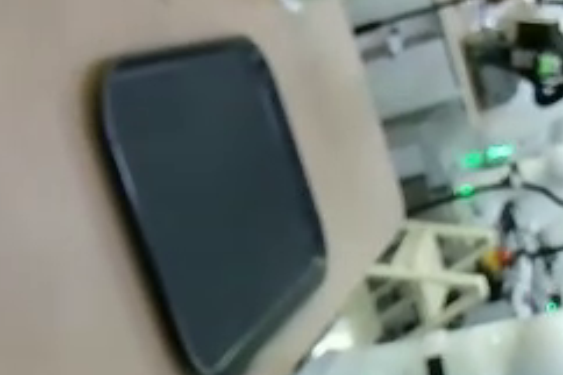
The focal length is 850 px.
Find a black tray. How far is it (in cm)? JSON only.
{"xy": [198, 140], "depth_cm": 70.5}
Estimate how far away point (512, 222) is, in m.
2.960
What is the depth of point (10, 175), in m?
0.477
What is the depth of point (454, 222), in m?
2.641
